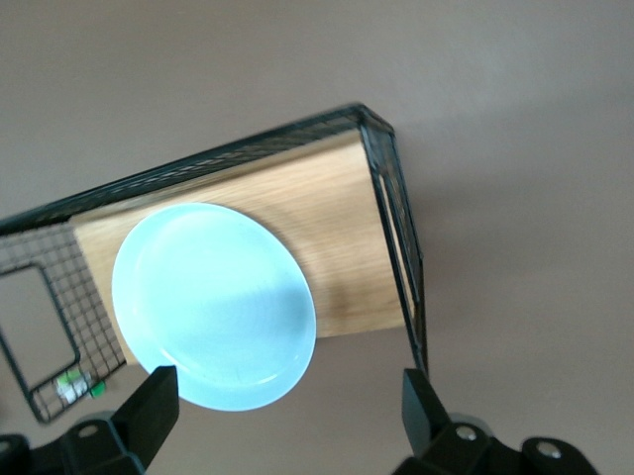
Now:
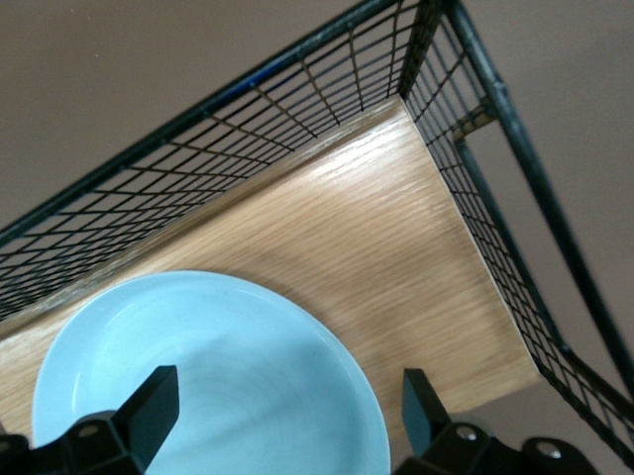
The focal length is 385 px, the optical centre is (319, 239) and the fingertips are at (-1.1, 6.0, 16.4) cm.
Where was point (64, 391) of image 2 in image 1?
[133, 260]
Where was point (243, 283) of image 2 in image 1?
[251, 221]
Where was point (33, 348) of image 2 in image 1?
[116, 229]
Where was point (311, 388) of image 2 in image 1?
[280, 293]
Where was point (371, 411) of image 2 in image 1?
[311, 315]
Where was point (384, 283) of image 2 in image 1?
[337, 242]
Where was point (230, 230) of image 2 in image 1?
[251, 185]
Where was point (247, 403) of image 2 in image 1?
[240, 292]
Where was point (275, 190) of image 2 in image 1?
[283, 168]
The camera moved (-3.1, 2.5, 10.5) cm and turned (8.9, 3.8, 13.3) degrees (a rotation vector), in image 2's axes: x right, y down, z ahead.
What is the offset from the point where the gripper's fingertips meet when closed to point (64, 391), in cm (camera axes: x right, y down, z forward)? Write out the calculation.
Match in image 1: (133, 260)
Lens distortion: small
Corrected for the turn = (133, 260) rotated by (-8.9, -3.8, -13.3) degrees = (112, 371)
Parallax in x = 112 − 64 = 48 px
Pixels from centre = 112 − 319 = -207 px
Depth = (focal length × move right − pixels from centre × move ahead) / parallax = (385 × (-3.1) − (-207) × 10.5) / 48 = (-1193.5 − (-2173.5)) / 48 = 980 / 48 = 20.4 cm
Right of the camera ≈ -13.7 cm
Down from the camera ≈ 8.2 cm
Offset = (right, down, depth) − fingertips = (-13.7, 8.2, 20.4) − (-1.1, 6.0, 16.4) = (-12.6, 2.2, 4.0) cm
Between the fingers? no
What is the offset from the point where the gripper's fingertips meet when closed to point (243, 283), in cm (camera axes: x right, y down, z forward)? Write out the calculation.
Match in image 1: (251, 221)
Lens distortion: small
Corrected for the turn = (251, 221) rotated by (-8.9, -3.8, -13.3) degrees = (228, 300)
Parallax in y = 300 − 283 = 17 px
Pixels from centre = 300 − 239 = 61 px
Depth = (focal length × move down − pixels from centre × move ahead) / parallax = (385 × 2.5 − 61 × 10.5) / 17 = (962.5 − 640.5) / 17 = 322 / 17 = 18.9 cm
Right of the camera = (x − centre x) × depth / focal length = (243 − 319) × 18.9 / 385 = -3.7 cm
Down from the camera = (y − centre y) × depth / focal length = (283 − 239) × 18.9 / 385 = 2.2 cm
Offset = (right, down, depth) − fingertips = (-3.7, 2.2, 18.9) − (-1.1, 6.0, 16.4) = (-2.6, -3.8, 2.5) cm
Between the fingers? no
